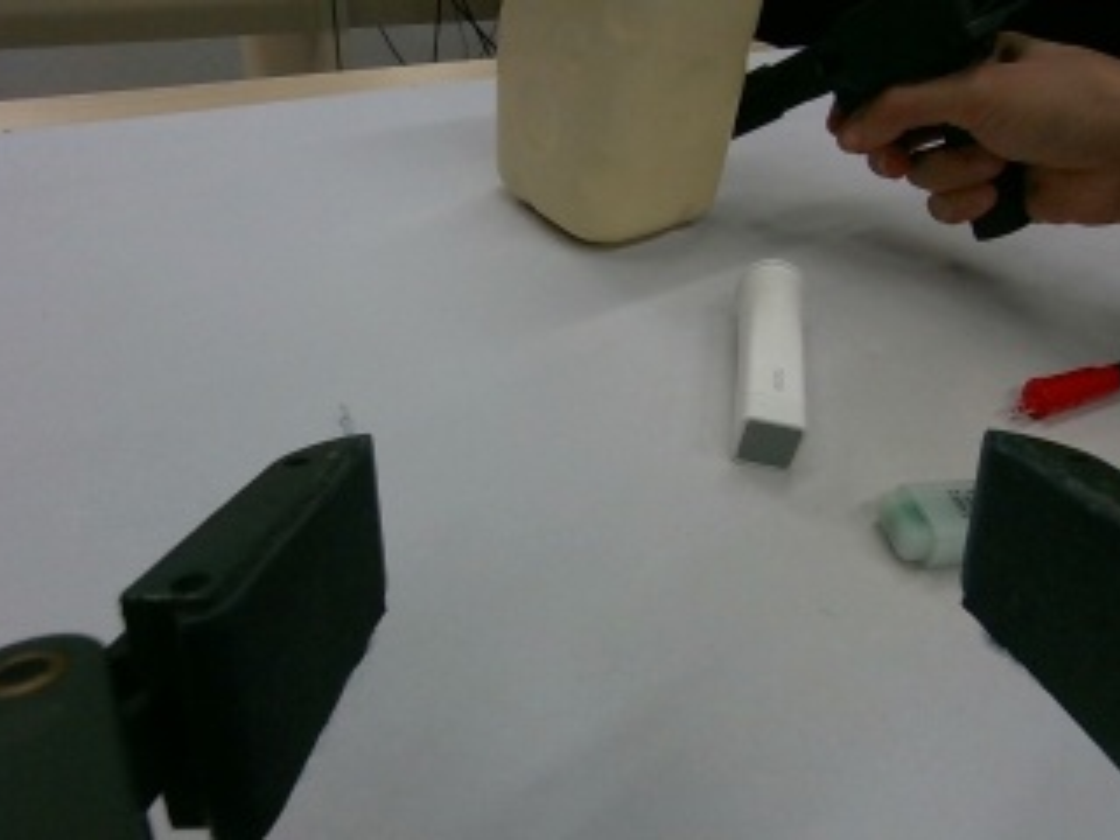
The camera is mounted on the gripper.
What would you say the width of the white glue tube near x=771, y=379 is? Answer in mm.
Answer: 20 mm.
Find the depth of the green marker near x=922, y=509.
A) 105 mm
B) 212 mm
Answer: B) 212 mm
